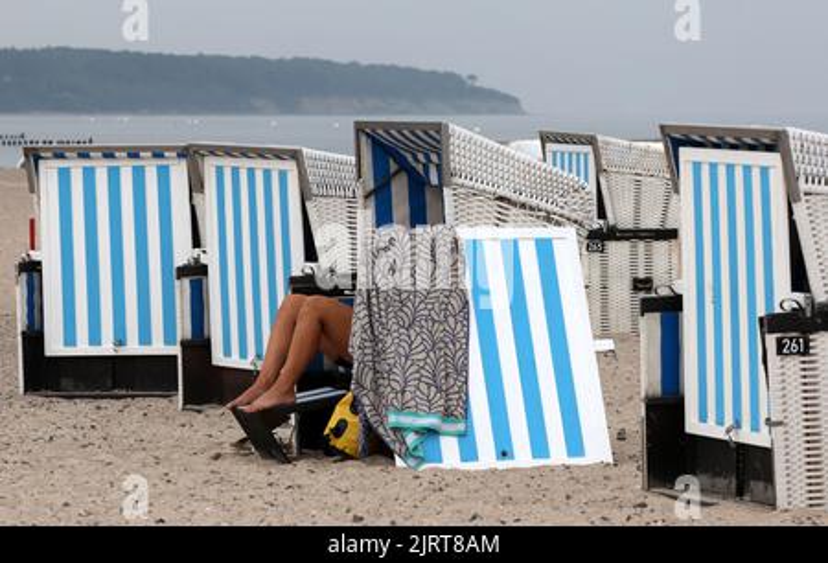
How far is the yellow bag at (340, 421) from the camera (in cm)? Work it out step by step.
Endpoints: (348, 392), (345, 456)
Real size ≈ 25.1 cm
Size in the image = √((348 − 345)² + (456 − 392)²) = 64 px
Focal length ≈ 3630 px
Depth = focal length × real size ÷ size in the image = 3630 × 25.1 ÷ 64 = 1423.6 cm
